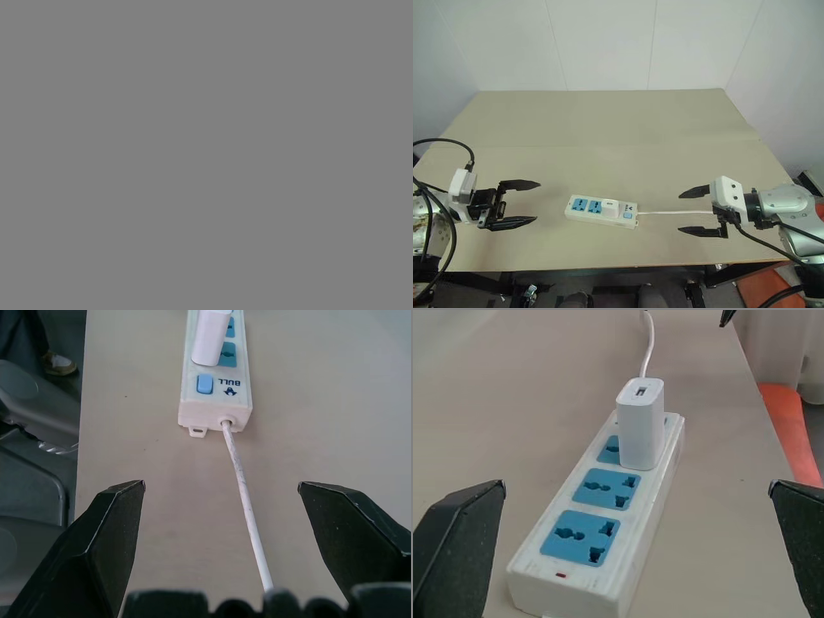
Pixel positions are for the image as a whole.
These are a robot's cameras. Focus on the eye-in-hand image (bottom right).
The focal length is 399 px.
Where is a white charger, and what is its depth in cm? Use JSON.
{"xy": [639, 422], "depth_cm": 23.2}
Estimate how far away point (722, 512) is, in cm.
26.8
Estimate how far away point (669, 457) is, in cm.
26.6
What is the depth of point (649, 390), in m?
0.240
